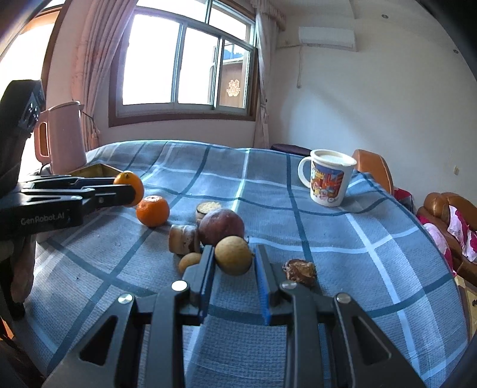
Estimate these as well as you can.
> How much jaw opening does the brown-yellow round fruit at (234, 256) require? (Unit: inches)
That'd be about 0.9 in.
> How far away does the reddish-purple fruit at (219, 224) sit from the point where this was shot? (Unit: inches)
Depth: 7.2 in.
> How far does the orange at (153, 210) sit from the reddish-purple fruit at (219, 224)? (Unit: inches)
Approximately 3.9 in.
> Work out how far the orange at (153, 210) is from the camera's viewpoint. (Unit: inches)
Somewhere near 8.7 in.
